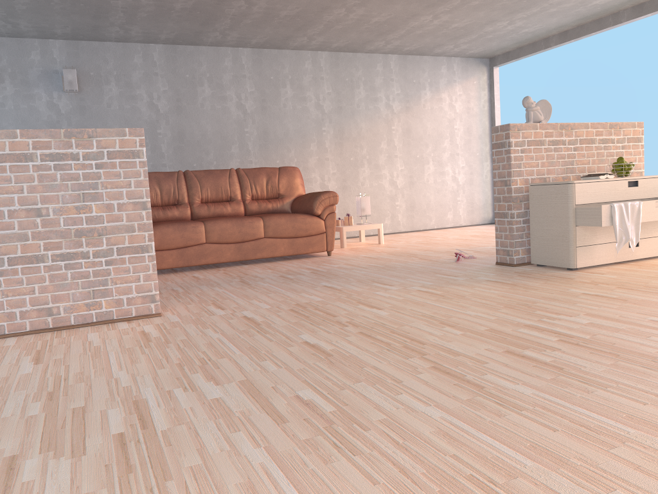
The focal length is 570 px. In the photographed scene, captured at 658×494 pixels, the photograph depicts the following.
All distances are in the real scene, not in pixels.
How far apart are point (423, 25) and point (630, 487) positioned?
617cm

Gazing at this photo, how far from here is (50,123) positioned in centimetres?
621

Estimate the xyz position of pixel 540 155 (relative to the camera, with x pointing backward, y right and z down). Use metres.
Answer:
(-4.29, 1.59, -0.68)

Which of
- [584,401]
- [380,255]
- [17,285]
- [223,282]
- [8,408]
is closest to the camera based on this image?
[584,401]

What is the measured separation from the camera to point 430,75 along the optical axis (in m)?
8.11

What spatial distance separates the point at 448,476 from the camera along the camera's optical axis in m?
1.26

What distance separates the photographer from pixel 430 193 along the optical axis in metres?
8.23

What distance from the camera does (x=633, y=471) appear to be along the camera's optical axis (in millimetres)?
1230

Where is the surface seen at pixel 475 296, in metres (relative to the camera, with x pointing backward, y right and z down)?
(-3.23, 0.83, 0.28)

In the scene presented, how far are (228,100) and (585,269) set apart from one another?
4.70m

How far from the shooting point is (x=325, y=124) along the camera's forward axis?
296 inches

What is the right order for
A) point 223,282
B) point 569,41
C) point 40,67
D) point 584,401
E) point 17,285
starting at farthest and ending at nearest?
point 569,41 → point 40,67 → point 223,282 → point 17,285 → point 584,401

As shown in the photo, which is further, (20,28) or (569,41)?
(569,41)

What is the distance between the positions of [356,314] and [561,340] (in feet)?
3.46

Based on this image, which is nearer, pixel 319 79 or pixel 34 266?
pixel 34 266

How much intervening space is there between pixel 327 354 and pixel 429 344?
0.42 metres

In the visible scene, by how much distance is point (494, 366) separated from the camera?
6.51 ft

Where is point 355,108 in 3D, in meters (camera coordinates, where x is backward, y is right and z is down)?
(-7.67, 0.35, -1.86)

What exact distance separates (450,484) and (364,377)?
74 centimetres

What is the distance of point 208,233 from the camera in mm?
5227

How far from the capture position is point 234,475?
4.34 feet

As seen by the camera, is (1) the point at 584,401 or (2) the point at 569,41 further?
(2) the point at 569,41

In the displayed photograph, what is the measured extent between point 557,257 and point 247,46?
4.68 meters
